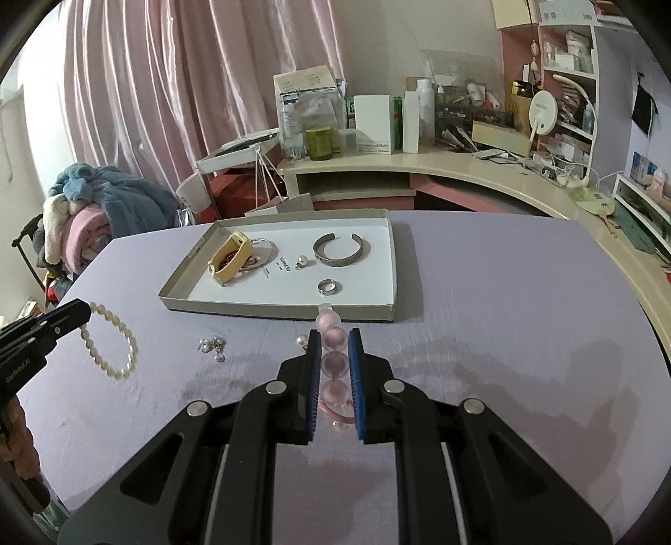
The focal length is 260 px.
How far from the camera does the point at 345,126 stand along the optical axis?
702 millimetres

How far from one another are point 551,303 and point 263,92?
1119 millimetres

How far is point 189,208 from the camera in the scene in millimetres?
678

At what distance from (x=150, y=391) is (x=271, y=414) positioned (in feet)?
0.817

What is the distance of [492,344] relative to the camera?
213 mm

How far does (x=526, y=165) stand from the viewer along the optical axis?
1.989ft

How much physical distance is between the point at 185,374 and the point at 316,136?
0.673 m

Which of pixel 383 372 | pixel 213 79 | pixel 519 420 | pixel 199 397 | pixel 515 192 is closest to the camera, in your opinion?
pixel 383 372

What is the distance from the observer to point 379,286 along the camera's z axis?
0.960ft

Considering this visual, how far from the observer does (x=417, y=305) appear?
265 millimetres

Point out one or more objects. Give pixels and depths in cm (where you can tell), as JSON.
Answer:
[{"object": "pink bead bracelet", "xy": [334, 363]}, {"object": "pearl earring", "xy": [303, 340]}, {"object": "cluttered desk", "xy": [420, 164], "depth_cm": 64.5}, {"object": "tray", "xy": [277, 308], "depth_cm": 25.6}]

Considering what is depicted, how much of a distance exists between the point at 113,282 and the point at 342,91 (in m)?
0.829

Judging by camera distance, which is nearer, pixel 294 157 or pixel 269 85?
pixel 294 157

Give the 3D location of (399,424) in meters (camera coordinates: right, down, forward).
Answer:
(0.019, 0.045, 0.066)

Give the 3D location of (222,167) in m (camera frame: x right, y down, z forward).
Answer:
(-0.324, -0.305, 0.656)

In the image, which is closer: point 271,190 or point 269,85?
point 271,190

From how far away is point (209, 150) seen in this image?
938mm

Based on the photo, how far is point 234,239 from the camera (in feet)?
1.191
